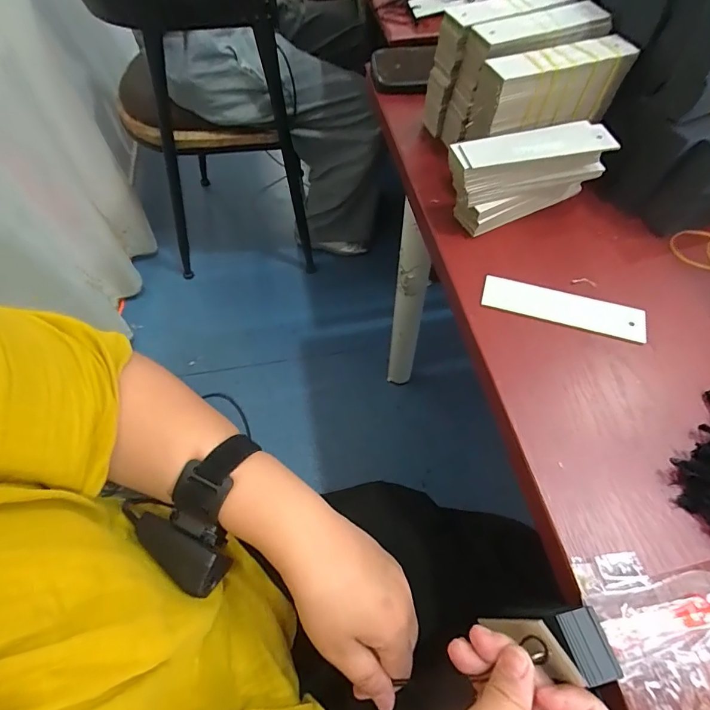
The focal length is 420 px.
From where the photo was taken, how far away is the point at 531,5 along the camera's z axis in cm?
37.6

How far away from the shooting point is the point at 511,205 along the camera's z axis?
14.66 inches

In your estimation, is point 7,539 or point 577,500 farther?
point 577,500

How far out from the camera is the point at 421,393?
115.0 cm

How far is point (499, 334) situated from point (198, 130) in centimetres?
95.9

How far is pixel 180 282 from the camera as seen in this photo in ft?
4.49

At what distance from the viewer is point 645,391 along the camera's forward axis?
0.31 meters

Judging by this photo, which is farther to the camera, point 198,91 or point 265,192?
point 265,192

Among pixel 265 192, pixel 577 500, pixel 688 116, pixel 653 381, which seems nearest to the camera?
pixel 577 500

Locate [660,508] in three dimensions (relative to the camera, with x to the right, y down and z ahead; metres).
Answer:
(0.192, 0.097, 0.264)

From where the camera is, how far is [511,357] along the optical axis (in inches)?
12.60

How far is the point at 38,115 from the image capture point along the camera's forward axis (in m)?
1.02

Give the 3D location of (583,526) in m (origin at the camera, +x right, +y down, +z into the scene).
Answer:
(0.140, 0.106, 0.258)

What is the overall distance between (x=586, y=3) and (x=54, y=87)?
3.882 feet

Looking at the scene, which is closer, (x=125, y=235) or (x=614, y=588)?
(x=614, y=588)

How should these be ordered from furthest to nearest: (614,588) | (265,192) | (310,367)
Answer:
(265,192), (310,367), (614,588)

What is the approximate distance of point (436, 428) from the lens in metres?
1.09

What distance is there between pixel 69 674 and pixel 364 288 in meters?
1.24

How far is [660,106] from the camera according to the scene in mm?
352

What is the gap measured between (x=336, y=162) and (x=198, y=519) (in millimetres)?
1018

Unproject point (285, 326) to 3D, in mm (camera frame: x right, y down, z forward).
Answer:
(-210, -88, 1268)

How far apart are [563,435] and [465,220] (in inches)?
7.86

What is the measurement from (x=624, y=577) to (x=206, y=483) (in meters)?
0.26
